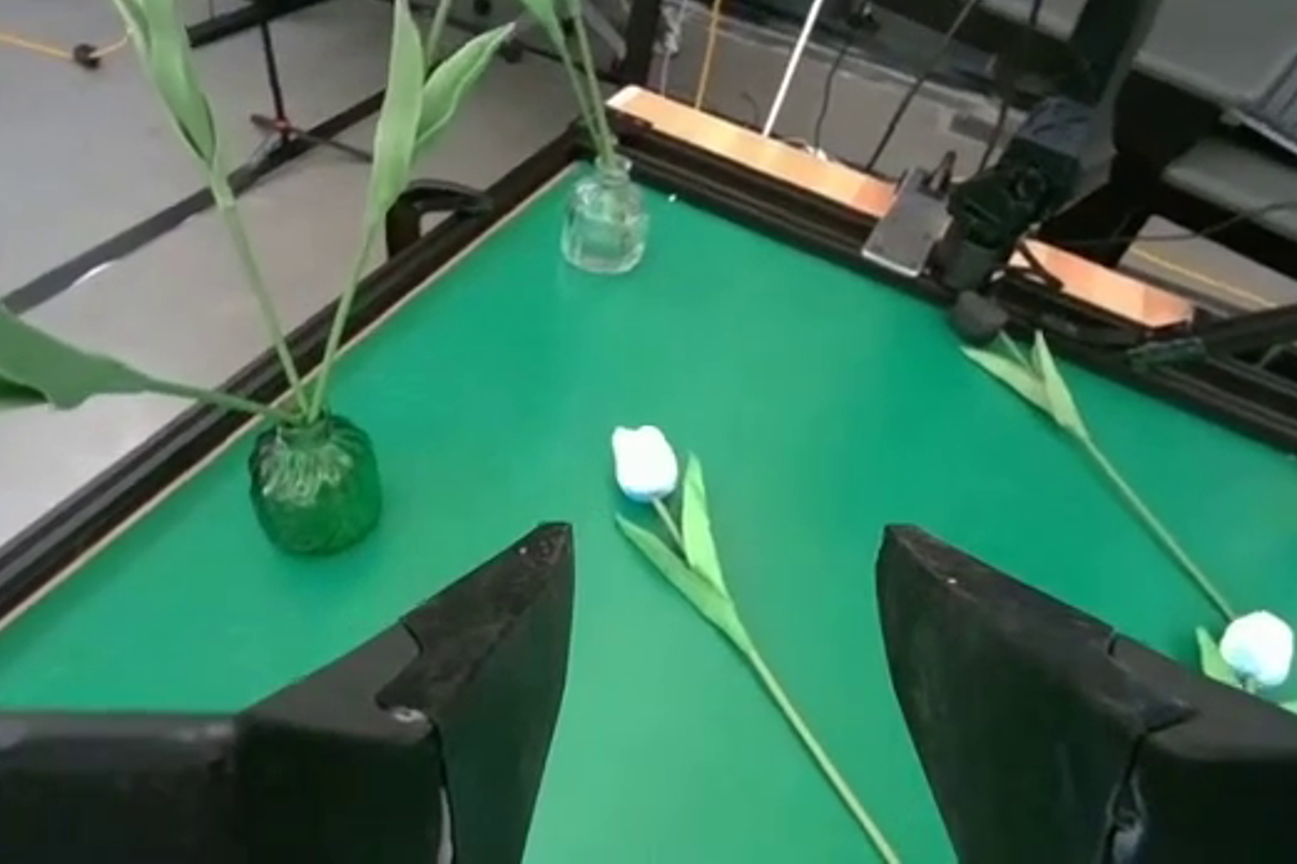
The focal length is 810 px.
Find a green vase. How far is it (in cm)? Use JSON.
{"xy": [312, 461], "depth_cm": 40.1}
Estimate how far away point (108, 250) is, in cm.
177.5
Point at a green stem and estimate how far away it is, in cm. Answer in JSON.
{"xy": [760, 666], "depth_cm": 42.2}
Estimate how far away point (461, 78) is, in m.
0.350
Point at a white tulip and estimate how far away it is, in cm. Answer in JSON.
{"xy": [643, 454], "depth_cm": 47.9}
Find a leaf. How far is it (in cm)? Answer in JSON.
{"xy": [68, 374], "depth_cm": 21.8}
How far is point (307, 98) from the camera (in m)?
2.343
